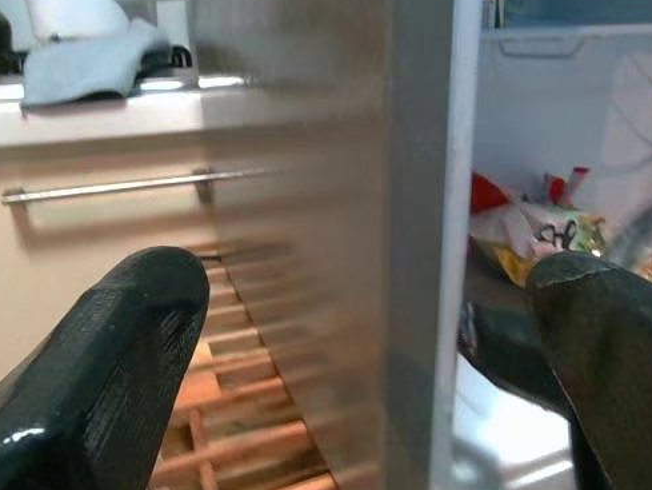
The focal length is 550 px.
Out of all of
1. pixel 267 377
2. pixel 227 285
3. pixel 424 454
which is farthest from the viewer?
pixel 227 285

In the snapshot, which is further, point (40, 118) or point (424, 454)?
point (40, 118)

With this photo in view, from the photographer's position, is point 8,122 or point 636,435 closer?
point 636,435

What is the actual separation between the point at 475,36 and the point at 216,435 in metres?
0.29

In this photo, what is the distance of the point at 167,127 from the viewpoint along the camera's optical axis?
1.758ft

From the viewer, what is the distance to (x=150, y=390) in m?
0.08

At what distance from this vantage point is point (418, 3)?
0.488ft

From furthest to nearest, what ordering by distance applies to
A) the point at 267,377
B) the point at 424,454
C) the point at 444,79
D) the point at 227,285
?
1. the point at 227,285
2. the point at 267,377
3. the point at 424,454
4. the point at 444,79

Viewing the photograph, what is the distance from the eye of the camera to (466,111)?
0.16 metres

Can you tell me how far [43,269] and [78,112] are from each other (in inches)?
6.50

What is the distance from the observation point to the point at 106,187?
0.54m

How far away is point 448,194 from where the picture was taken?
0.568 feet

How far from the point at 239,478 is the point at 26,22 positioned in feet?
2.75

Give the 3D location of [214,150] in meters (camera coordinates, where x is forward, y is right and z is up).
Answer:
(0.509, -0.105, 0.089)

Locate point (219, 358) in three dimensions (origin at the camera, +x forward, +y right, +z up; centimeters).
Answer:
(40.5, -7.9, -8.4)

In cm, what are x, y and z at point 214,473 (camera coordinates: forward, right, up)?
(31.1, -6.3, -12.9)

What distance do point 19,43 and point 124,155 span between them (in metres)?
0.49

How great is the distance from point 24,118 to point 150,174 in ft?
0.40

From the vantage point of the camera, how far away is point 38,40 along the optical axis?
0.81 m

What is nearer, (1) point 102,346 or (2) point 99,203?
(1) point 102,346

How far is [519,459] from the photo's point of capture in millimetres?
264

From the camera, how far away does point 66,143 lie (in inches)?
20.22

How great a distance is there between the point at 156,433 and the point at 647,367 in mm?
69
